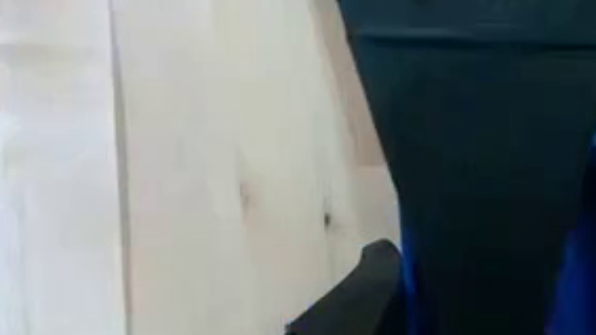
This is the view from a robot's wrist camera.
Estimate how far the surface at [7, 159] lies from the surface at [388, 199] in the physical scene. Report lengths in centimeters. 14.4
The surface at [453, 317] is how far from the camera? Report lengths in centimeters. 7.7
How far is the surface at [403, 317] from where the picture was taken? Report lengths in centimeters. 8.5
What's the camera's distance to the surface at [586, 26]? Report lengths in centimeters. 6.2
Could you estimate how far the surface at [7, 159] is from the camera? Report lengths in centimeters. 27.0
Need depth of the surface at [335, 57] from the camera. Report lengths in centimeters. 33.4
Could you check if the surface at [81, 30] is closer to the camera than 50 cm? yep
